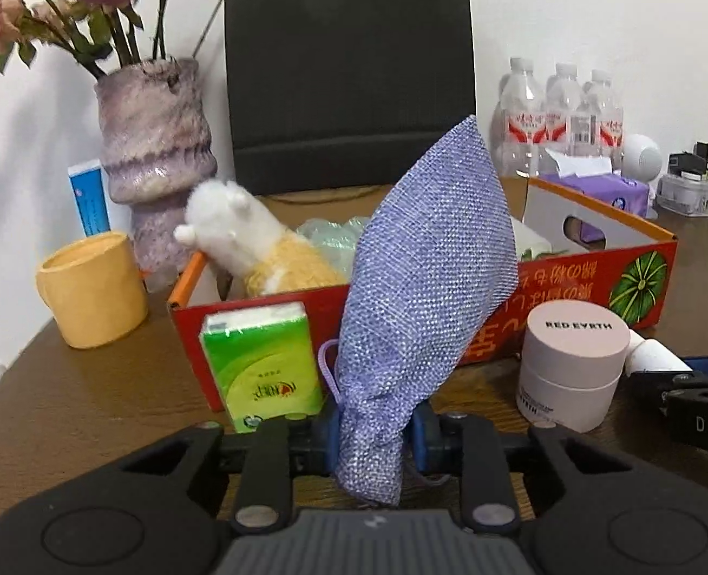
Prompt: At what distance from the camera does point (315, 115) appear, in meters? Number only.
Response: 0.379

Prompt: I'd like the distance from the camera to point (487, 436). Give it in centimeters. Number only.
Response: 8.9

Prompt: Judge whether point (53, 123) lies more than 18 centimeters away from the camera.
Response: yes

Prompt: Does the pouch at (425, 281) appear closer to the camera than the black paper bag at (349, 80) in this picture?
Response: yes

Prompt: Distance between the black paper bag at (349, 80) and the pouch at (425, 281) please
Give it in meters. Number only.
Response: 0.314

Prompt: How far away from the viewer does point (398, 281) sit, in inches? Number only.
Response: 5.1

